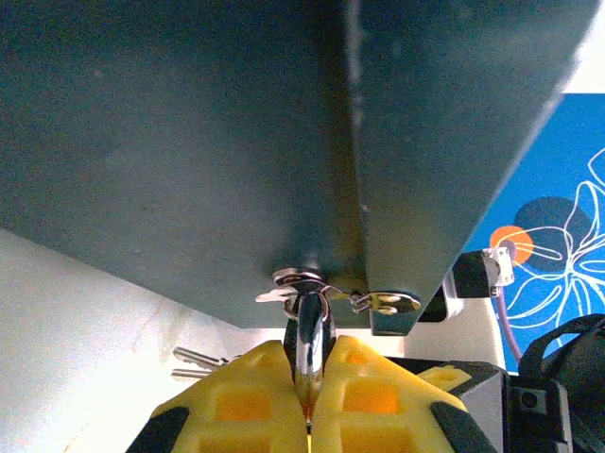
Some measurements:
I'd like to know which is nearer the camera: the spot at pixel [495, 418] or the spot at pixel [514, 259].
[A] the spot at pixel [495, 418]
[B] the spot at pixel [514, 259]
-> A
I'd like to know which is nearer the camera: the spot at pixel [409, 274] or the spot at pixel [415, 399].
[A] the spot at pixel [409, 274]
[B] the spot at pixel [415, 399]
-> B
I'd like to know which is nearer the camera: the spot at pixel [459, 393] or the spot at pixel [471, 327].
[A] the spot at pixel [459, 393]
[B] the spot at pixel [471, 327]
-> A
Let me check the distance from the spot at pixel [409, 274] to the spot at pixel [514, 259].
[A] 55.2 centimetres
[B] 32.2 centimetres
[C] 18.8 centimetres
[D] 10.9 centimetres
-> A
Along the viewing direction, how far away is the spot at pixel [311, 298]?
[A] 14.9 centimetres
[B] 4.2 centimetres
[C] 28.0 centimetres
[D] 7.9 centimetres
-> D
